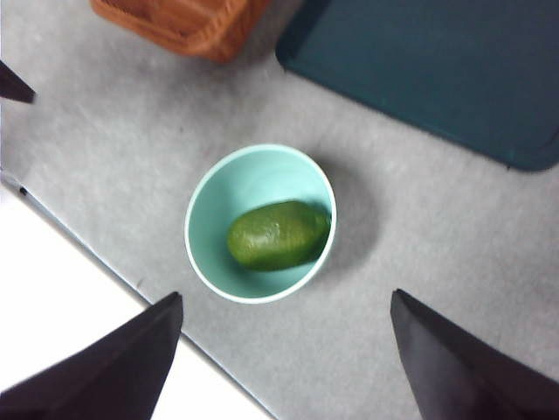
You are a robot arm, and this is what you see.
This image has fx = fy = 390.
1. What's the camera's distance to the bowl at pixel [205, 211] (cm)?
32.2 cm
2. Estimate the true distance between the bowl at pixel [205, 211] and the surface at [496, 403]. I need it in cm.
27.3 cm
3. From the camera's point of view, is the surface at [496, 403] or the surface at [161, 267] farther away?
the surface at [161, 267]
4. Distance, the surface at [376, 230] to the surface at [498, 100] (cm)?
13.8 cm
5. Say the depth of the surface at [498, 100]. I need it in cm.
30.8 cm
6. Give me the range from the camera to the surface at [405, 199]. I need it in cm.
31.4 cm
7. please estimate depth for the surface at [376, 230]
I need it in cm.
31.5 cm
8. The surface at [18, 245] vs the surface at [500, 172]: how much deeper into the scene is the first (cm)?
14.1 cm
